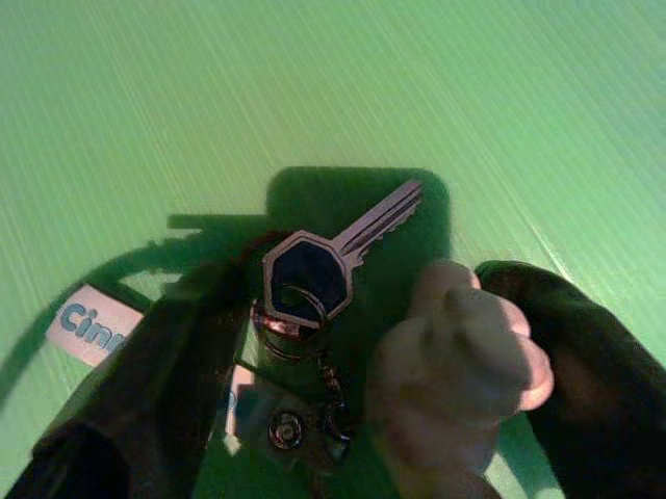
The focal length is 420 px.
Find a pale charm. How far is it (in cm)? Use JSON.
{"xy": [449, 364], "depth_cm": 7.0}
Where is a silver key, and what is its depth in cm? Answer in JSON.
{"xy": [312, 264], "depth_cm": 9.4}
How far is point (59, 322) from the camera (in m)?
0.101
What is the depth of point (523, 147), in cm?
11.2
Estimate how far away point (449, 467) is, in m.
0.073
